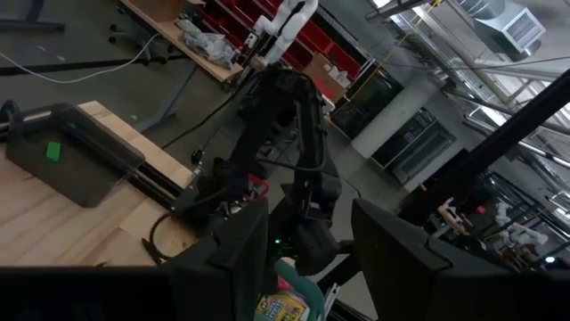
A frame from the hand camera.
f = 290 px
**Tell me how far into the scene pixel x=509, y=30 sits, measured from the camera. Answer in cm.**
Depth: 310.4 centimeters.

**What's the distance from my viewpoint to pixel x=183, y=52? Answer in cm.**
About 193.0 centimeters.

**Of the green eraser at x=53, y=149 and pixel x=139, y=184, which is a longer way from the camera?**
Pixel x=139, y=184 is farther.

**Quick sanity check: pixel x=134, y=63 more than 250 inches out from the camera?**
no

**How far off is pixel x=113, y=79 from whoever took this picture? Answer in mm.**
I'd say 2581 millimeters.

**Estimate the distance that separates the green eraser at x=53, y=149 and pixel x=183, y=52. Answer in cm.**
They're about 155.8 centimeters apart.

